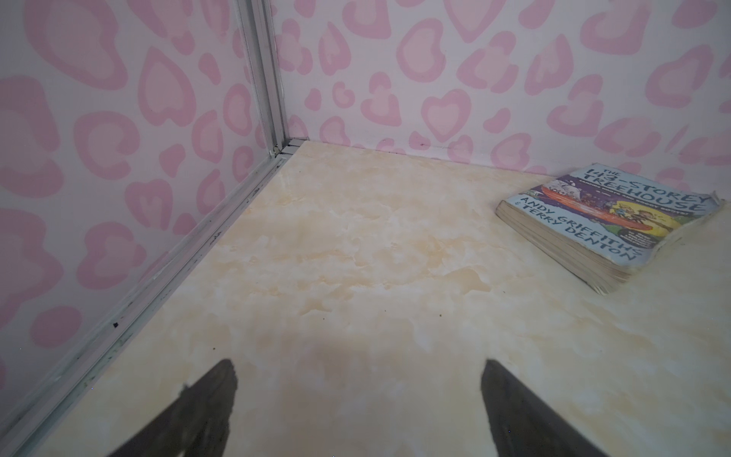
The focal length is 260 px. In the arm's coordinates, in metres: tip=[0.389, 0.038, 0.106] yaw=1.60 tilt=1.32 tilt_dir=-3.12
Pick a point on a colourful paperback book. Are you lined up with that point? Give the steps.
Colourful paperback book: at (602, 210)
Where the gripper would land if lowered straight down: (350, 444)
Error right in the picture ≈ 0.279 m
Error up in the picture ≈ 0.186 m
Picture right, in the arm's axes = (cos(yaw), sin(yaw)) = (cos(1.60), sin(1.60)) = (-0.029, 1.000)
Picture up, in the arm's axes = (-sin(yaw), cos(yaw)) = (-1.000, -0.029)
Move = error right × picture right + error up × picture up = 0.279 × (-0.029, 1.000) + 0.186 × (-1.000, -0.029) = (-0.194, 0.274) m
New position = tip + move = (0.389, 0.038) + (-0.194, 0.274) = (0.195, 0.312) m
Distance to move = √((-0.194)² + 0.274²) = 0.336 m
Lined up (within 0.02 m)? 0.336 ≥ 0.02, so no
